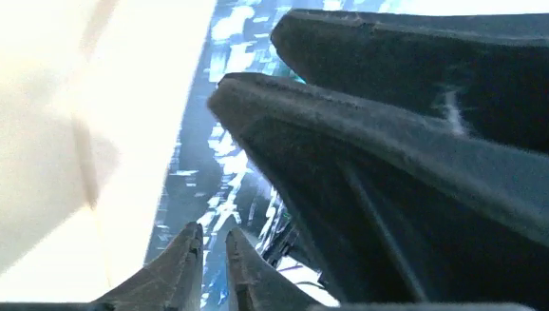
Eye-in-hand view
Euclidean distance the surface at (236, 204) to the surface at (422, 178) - 23.6 cm
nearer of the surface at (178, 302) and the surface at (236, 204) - the surface at (178, 302)
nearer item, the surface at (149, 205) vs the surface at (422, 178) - the surface at (422, 178)
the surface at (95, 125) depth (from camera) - 11.9 cm
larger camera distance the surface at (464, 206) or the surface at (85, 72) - the surface at (85, 72)
